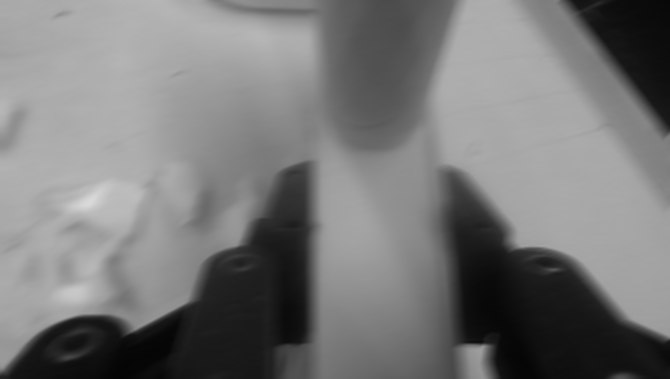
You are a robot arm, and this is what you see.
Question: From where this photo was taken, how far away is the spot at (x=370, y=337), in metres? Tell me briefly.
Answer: That's 0.076 meters.

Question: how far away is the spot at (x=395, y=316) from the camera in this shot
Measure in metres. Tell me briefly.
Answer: Depth: 0.077 meters.

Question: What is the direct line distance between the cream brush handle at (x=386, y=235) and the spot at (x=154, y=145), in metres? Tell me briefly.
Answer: My estimate is 0.104 meters.

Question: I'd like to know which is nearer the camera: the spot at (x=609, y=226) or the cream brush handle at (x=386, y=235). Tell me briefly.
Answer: The cream brush handle at (x=386, y=235) is in front.

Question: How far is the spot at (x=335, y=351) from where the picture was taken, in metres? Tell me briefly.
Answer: About 0.075 meters.

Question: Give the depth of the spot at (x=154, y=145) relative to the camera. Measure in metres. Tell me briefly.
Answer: The camera is 0.152 meters from the spot at (x=154, y=145).

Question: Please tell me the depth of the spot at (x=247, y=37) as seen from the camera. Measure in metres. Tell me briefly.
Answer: Depth: 0.190 meters.

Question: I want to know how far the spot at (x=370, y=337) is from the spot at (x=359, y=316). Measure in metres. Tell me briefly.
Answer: Roughly 0.004 meters in a straight line.

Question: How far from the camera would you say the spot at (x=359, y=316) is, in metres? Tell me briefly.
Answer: 0.078 meters.

